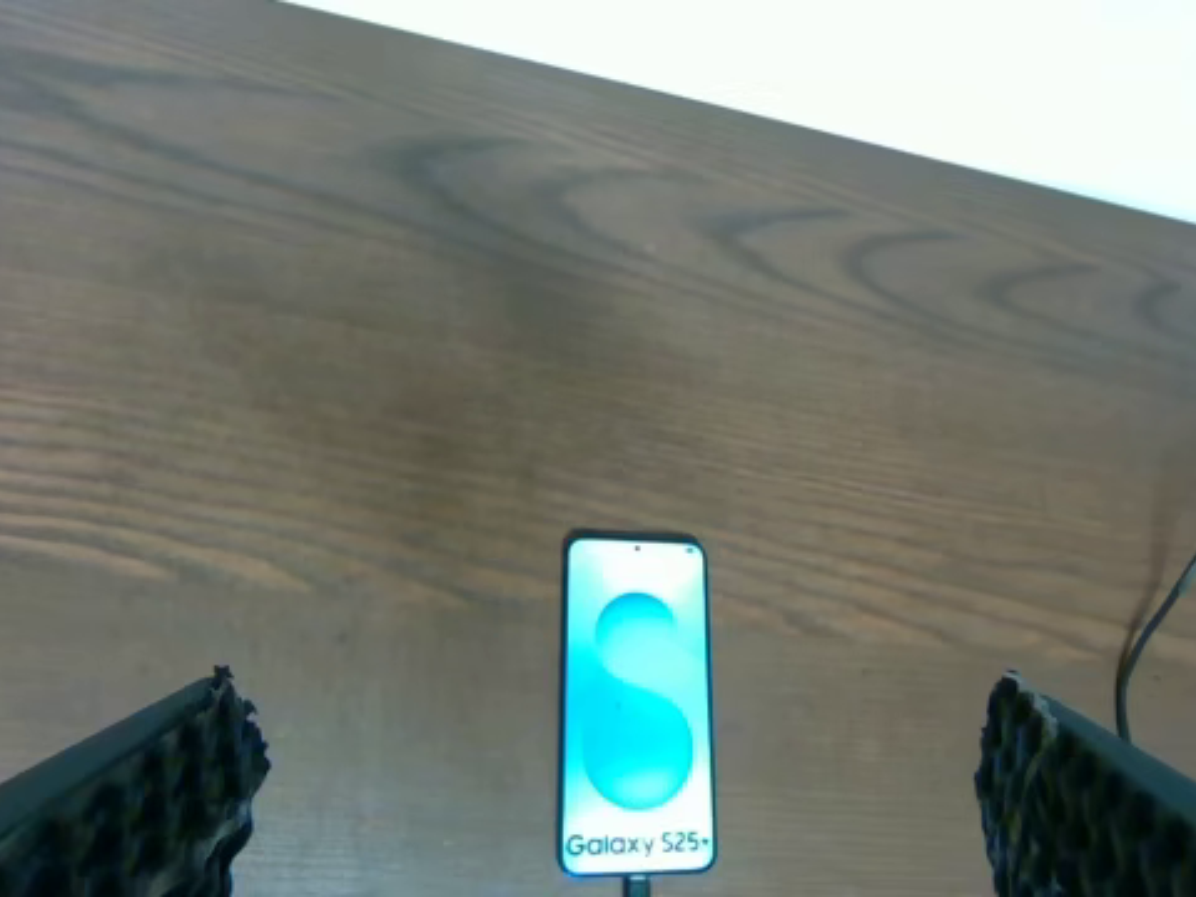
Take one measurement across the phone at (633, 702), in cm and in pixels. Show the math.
Real size ≈ 7.5 cm
Opposite edges: (561, 702), (711, 702)
Size in the image = 711 - 561 = 150 px
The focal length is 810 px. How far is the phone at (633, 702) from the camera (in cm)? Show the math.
Distance = focal length · real size / size in the image = 810 · 7.5 / 150 = 40.5 cm
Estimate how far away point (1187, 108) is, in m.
0.542
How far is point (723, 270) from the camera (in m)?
0.508
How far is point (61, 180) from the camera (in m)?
0.419
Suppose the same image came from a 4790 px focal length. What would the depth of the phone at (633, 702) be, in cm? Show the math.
Distance = focal length · real size / size in the image = 4790 · 7.5 / 150 = 239.5 cm
